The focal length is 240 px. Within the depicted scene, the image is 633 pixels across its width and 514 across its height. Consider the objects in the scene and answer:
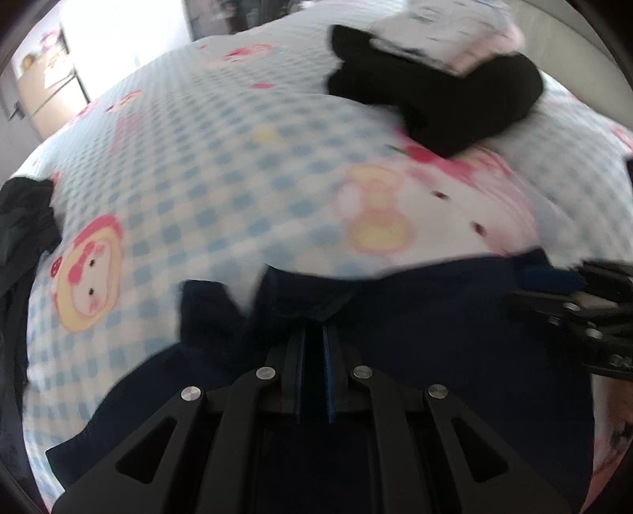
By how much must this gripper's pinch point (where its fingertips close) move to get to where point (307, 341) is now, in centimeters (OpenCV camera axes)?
(-0.1, 0.0, -2.6)

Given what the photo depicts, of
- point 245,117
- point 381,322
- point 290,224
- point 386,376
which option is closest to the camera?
point 386,376

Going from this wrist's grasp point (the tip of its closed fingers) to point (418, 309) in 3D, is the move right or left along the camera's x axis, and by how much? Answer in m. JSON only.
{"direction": "right", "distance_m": 0.059}

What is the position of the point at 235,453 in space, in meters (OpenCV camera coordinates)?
(-0.019, 0.047, 0.044)

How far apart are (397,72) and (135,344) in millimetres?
303

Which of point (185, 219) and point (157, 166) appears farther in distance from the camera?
point (157, 166)

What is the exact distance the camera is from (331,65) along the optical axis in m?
0.307

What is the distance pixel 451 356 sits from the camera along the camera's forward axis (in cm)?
10.5

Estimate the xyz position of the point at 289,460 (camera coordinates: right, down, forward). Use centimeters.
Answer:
(-1.0, 9.2, 8.5)

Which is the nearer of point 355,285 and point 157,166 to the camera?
point 355,285

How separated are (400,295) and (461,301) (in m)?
0.037

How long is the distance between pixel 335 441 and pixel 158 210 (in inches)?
7.71

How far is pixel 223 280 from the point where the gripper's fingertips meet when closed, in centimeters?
5.5

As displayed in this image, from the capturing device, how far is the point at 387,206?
15.1cm

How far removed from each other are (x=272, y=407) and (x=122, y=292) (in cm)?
13.7

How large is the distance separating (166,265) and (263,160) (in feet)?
0.354

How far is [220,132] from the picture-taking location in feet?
0.681

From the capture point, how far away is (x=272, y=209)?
6.11 inches

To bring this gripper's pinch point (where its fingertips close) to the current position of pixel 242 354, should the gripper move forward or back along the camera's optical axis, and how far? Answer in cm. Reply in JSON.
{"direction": "back", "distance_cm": 2.7}

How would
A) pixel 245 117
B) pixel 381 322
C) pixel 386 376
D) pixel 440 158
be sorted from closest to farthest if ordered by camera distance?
pixel 386 376
pixel 381 322
pixel 440 158
pixel 245 117

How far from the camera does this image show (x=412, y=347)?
0.367 feet

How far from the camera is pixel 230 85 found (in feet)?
0.956

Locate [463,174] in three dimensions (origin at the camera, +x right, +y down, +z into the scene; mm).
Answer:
(132, -76, 171)

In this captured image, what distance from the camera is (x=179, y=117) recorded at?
0.810 feet

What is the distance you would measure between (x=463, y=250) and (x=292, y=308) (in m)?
0.112

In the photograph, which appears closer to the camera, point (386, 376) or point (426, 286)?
point (386, 376)

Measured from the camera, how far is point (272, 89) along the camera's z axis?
268mm
